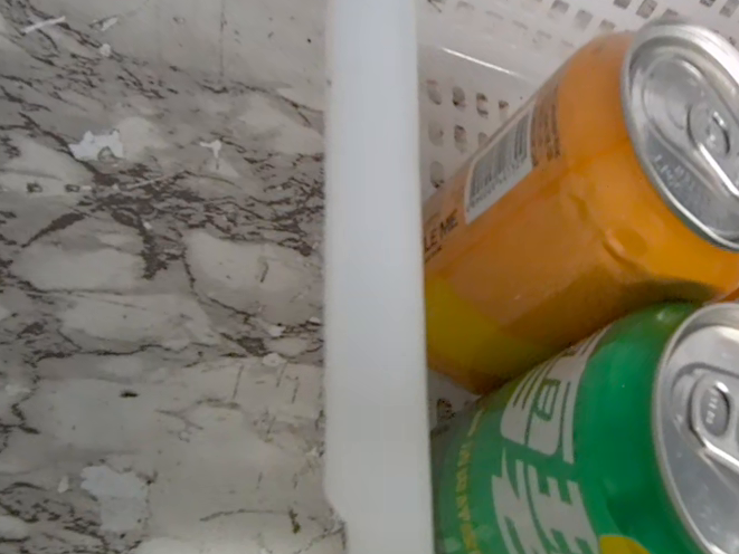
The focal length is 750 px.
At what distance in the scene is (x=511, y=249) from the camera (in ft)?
0.588

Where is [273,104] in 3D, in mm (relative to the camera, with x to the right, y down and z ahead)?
(-26, -50, 262)

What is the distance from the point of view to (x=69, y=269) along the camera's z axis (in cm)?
22.5

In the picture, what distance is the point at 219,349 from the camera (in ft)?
0.753

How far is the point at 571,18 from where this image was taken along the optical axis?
27.7 centimetres

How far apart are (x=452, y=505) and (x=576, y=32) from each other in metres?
0.180

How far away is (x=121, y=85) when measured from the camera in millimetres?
247

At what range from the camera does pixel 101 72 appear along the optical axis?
0.247 metres

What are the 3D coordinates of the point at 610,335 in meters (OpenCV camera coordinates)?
(0.049, 0.011, 0.147)

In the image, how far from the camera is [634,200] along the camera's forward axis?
14.8 cm

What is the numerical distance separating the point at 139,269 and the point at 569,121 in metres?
0.127

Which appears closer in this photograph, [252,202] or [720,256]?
[720,256]

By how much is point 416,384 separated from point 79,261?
4.94 inches

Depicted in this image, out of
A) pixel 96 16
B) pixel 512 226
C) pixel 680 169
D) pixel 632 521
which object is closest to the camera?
pixel 632 521

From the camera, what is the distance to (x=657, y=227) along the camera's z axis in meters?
0.148

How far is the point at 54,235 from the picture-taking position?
227 millimetres

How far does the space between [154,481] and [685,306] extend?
0.141 m

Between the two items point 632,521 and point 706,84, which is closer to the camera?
point 632,521

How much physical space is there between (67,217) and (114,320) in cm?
2.8

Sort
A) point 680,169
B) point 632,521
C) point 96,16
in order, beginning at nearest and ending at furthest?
1. point 632,521
2. point 680,169
3. point 96,16

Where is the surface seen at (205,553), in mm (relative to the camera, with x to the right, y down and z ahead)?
(-39, 67, 210)

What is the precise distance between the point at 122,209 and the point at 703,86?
15.7 centimetres
